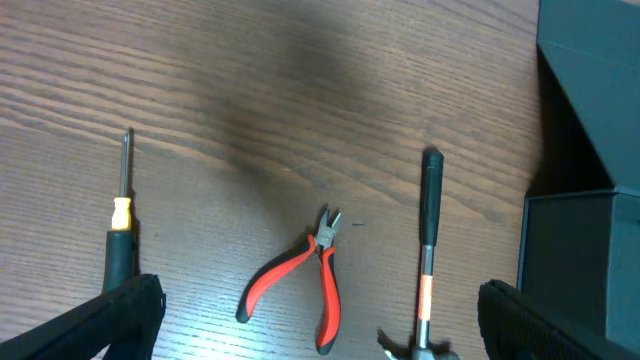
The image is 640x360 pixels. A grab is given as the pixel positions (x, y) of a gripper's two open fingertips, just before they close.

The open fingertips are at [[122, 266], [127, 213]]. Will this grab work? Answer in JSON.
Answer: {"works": false, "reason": "too_narrow"}

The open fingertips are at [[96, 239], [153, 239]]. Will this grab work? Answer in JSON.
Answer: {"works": true}

